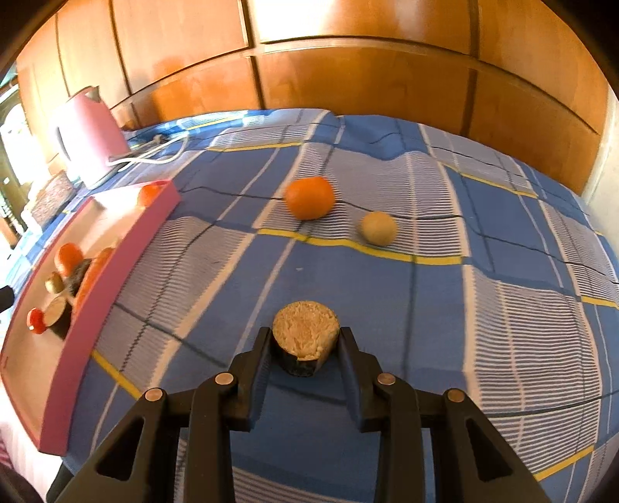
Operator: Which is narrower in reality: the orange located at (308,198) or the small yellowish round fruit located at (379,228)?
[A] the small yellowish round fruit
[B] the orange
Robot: [A]
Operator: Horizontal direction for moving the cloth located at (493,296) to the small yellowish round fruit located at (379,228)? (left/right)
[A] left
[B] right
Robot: [A]
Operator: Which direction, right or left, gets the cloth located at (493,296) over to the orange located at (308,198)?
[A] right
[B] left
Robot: [B]
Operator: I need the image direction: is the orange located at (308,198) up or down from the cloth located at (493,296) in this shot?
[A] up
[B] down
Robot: [A]
